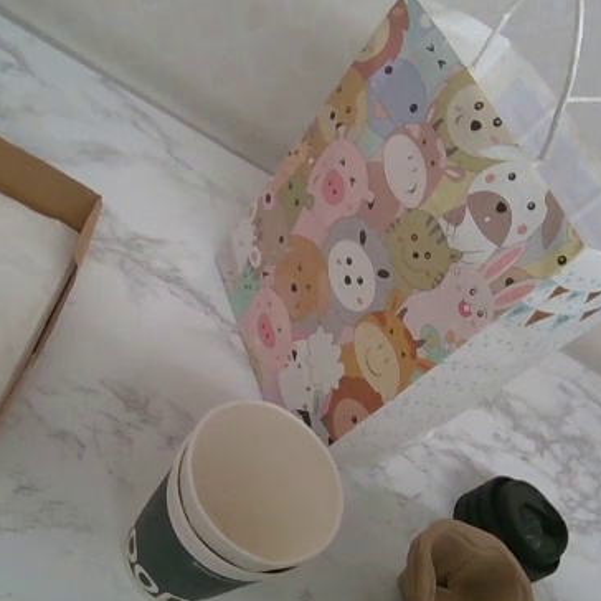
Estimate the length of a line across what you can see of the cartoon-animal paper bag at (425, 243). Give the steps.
Real span ≈ 22.7 cm
Edge pixels: (329, 97), (512, 376)
Span in pixels = √((512 − 329)² + (376 − 97)²) = 334 px
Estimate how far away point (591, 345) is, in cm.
84.5
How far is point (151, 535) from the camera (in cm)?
34.2
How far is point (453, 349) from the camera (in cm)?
37.3
